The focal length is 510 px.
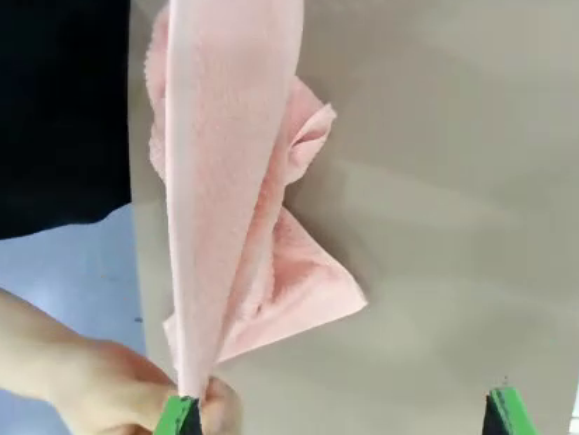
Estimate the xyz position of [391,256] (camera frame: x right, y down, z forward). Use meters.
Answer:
(0.119, 0.044, 0.583)

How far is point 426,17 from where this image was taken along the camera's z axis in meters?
0.53

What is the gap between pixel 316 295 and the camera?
2.034 ft

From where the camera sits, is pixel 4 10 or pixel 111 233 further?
pixel 111 233

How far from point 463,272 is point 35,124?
1.757 ft

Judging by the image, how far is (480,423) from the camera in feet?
1.88

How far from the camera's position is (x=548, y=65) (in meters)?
0.49

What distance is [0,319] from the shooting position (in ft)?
1.19

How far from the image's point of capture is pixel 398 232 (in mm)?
576

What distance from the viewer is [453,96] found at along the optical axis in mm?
534

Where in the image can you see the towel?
[229, 129]

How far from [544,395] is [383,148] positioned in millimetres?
359

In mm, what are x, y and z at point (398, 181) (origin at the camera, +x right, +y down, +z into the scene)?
(123, -42, 568)

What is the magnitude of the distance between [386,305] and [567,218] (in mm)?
236

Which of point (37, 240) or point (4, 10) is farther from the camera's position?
point (37, 240)

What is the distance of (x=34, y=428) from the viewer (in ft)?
7.22

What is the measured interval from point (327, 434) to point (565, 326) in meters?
0.34
